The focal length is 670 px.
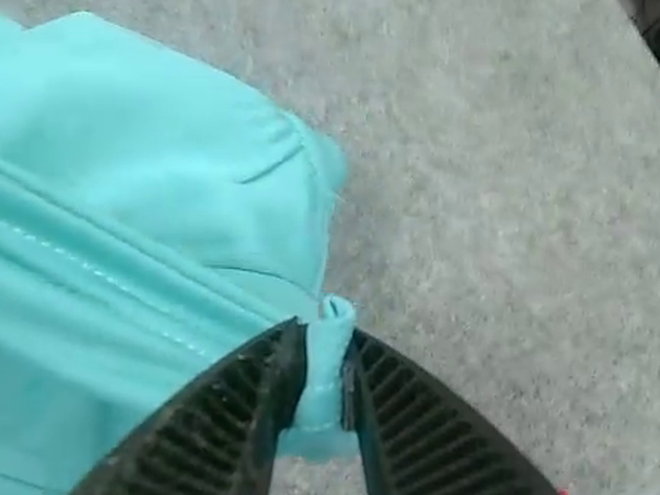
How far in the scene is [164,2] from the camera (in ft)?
0.834

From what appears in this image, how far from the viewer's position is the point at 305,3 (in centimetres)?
27.2

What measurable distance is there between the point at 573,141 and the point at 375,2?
0.374 ft

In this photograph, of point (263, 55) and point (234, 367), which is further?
point (263, 55)

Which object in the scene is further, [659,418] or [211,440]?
[659,418]

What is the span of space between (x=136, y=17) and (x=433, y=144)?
12.8 cm

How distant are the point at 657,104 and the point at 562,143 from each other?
0.062 meters

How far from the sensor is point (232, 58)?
0.262m

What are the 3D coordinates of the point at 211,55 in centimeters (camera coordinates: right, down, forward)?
(-4.5, -7.3, 26.0)

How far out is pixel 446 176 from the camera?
0.293 meters

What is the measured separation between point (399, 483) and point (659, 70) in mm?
309

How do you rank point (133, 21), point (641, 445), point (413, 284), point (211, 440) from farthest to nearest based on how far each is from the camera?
1. point (641, 445)
2. point (413, 284)
3. point (133, 21)
4. point (211, 440)

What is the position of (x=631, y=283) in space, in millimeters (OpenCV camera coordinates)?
(148, 18, 326)

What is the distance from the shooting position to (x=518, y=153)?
0.999ft

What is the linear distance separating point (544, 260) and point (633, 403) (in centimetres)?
8.9

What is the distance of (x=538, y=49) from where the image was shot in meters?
0.308

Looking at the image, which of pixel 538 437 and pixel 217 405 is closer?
pixel 217 405

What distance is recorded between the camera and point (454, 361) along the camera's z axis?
0.293m

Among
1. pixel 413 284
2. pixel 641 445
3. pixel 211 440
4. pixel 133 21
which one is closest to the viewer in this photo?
pixel 211 440

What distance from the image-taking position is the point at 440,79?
0.292m

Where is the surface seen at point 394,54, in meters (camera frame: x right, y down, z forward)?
(0.027, -0.082, 0.285)

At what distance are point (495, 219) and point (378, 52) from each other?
0.294ft

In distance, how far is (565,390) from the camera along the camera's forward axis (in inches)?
12.34
